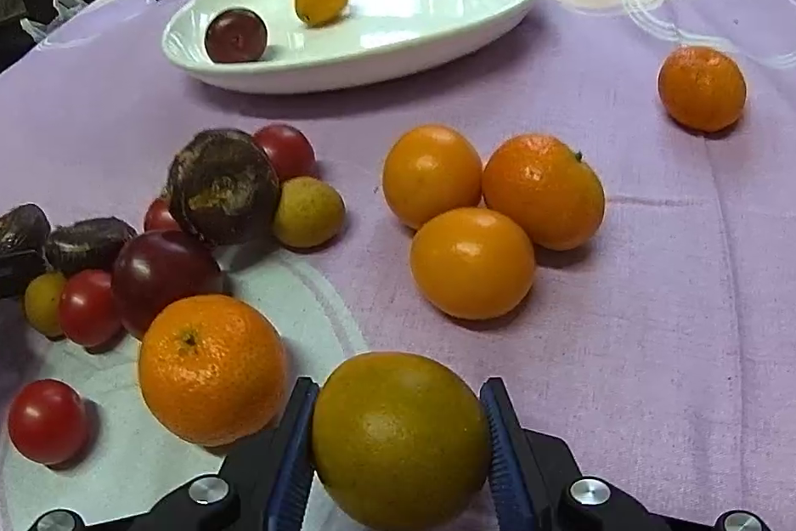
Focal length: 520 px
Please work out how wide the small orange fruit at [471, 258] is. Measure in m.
around 0.04 m

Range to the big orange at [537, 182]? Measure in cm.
around 16 cm

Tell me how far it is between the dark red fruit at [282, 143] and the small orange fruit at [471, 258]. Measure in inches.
around 4 in

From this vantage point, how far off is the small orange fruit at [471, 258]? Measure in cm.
around 15 cm

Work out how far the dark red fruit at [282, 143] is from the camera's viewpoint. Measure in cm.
around 20 cm

